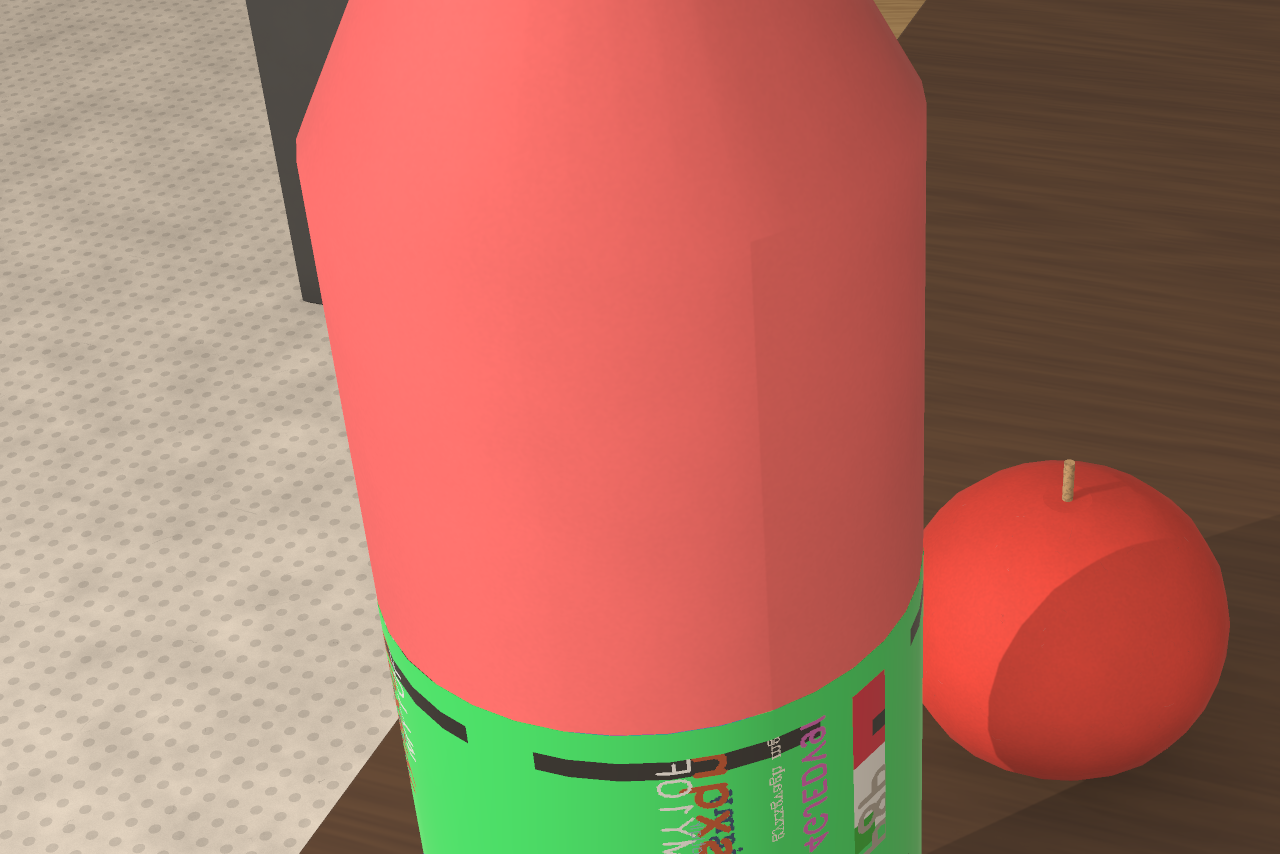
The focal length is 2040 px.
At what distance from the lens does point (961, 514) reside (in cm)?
47.8

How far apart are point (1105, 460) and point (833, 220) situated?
1.196 ft

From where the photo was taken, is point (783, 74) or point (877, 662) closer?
point (783, 74)

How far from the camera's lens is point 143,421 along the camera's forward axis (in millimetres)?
1860

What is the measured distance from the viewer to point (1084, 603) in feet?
1.48

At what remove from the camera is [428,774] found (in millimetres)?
324

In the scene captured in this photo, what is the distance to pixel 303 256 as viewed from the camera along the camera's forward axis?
6.502 feet

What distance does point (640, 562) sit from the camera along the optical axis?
0.28m

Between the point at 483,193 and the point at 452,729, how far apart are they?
0.09 metres

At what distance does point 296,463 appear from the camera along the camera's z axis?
1786 millimetres

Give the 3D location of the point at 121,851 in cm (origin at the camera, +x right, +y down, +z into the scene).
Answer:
(-35.8, 29.3, 140.9)

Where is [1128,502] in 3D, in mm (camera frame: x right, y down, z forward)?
(113, 17, 470)

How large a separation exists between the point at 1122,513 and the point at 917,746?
5.87 inches

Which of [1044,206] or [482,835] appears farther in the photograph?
[1044,206]

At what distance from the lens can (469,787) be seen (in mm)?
313

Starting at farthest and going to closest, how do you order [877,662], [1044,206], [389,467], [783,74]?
[1044,206] > [877,662] > [389,467] > [783,74]

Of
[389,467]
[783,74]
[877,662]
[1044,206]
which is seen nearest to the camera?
[783,74]

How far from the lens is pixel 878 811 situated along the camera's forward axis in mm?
324

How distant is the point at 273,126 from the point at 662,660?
1688 millimetres

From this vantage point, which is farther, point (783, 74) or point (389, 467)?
point (389, 467)

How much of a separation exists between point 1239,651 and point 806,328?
0.31 meters

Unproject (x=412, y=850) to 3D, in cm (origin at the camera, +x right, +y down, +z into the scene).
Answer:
(-5.5, 10.2, 49.1)

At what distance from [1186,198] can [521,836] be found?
492mm
